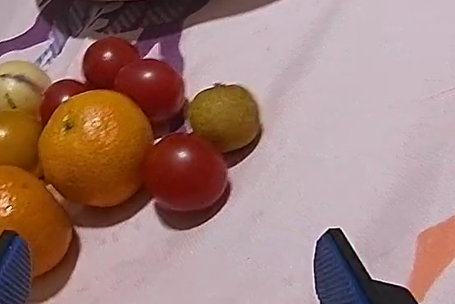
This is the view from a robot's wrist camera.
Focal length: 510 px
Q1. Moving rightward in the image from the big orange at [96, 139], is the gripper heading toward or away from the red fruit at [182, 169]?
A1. toward

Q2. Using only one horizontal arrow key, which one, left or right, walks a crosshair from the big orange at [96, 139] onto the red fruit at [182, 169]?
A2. right

